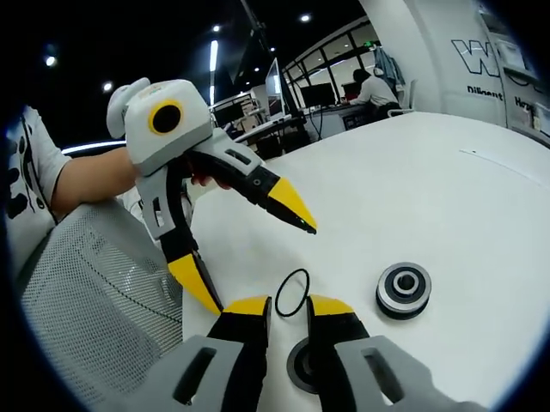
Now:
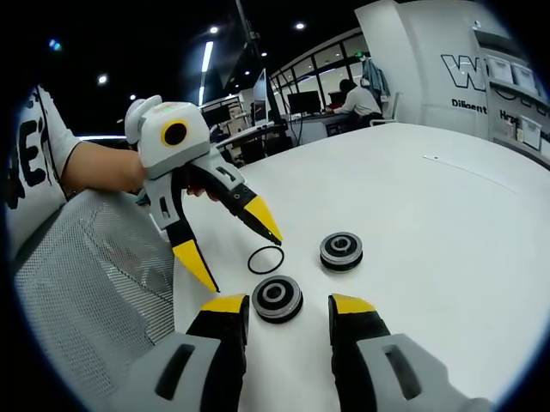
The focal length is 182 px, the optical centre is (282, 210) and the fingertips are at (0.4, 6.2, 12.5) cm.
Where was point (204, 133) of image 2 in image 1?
[203, 114]
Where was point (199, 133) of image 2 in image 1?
[197, 114]
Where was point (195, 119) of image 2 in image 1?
[191, 98]
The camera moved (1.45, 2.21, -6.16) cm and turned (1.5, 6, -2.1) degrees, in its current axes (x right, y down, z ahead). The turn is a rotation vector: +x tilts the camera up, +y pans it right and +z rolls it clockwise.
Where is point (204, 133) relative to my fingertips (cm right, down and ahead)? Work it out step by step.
Same point in image 1: (203, 114)
Lens distortion: too large to triangulate
Estimated depth ≈ 15.8 cm
Right of the camera ≈ -7.9 cm
Down from the camera ≈ -7.8 cm
Offset = (right, down, depth) - fingertips = (-7.9, -7.8, 15.8) - (0.4, 6.2, 12.5) = (-8.3, -14.0, 3.3) cm
If I closed now, would that point be between the fingertips? no
